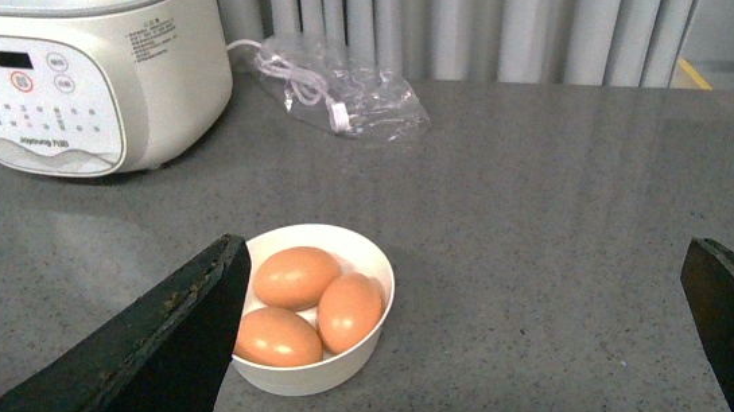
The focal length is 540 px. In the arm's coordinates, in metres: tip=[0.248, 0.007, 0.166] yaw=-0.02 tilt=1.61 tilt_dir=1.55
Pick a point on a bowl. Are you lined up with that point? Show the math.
Bowl: at (306, 374)
Going straight down, the gripper lands: below the picture
Gap right in the picture ≈ -0.071 m
Gap up in the picture ≈ 0.123 m
Picture right, in the arm's axes = (cos(yaw), sin(yaw)) = (cos(-0.02), sin(-0.02)) = (1.000, -0.020)
Picture up, in the arm's axes = (-sin(yaw), cos(yaw)) = (0.020, 1.000)
Move = gap right × picture right + gap up × picture up = -0.071 × (1.000, -0.020) + 0.123 × (0.020, 1.000) = (-0.069, 0.124) m
Goal = tip + move = (0.248, 0.007) + (-0.069, 0.124) = (0.179, 0.131) m
Length of the move = √((-0.069)² + 0.124²) = 0.142 m
Lined up (within 0.02 m)? 0.142 ≥ 0.02, so no
